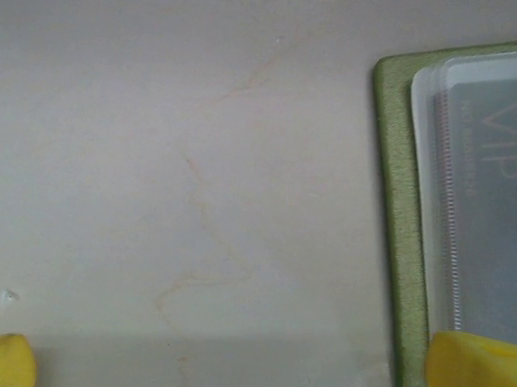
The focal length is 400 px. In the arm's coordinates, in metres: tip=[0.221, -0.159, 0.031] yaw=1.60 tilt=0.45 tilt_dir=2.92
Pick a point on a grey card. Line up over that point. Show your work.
Grey card: at (503, 198)
Where the gripper would land: (222, 331)
Gap right in the image ≈ 0.077 m
Gap up in the image ≈ 0.036 m
Image right, in the arm's axes = (cos(yaw), sin(yaw)) = (cos(1.60), sin(1.60)) = (-0.029, 1.000)
Image up, in the arm's axes = (-sin(yaw), cos(yaw)) = (-1.000, -0.029)
Move = gap right × image right + gap up × image up = 0.077 × (-0.029, 1.000) + 0.036 × (-1.000, -0.029) = (-0.038, 0.076) m
Target = tip + move = (0.221, -0.159) + (-0.038, 0.076) = (0.183, -0.083) m
Distance to move = √((-0.038)² + 0.076²) = 0.085 m
Lined up before moving (within 0.02 m)? 0.085 ≥ 0.02, so no
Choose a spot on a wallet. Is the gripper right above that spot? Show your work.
Wallet: at (398, 219)
Where the gripper would land: (222, 331)
Gap right in the image ≈ 0.049 m
Gap up in the image ≈ 0.031 m
Image right, in the arm's axes = (cos(yaw), sin(yaw)) = (cos(1.60), sin(1.60)) = (-0.029, 1.000)
Image up, in the arm's axes = (-sin(yaw), cos(yaw)) = (-1.000, -0.029)
Move = gap right × image right + gap up × image up = 0.049 × (-0.029, 1.000) + 0.031 × (-1.000, -0.029) = (-0.032, 0.048) m
Target = tip + move = (0.221, -0.159) + (-0.032, 0.048) = (0.189, -0.111) m
Distance to move = √((-0.032)² + 0.048²) = 0.058 m
Lined up (within 0.02 m)? 0.058 ≥ 0.02, so no
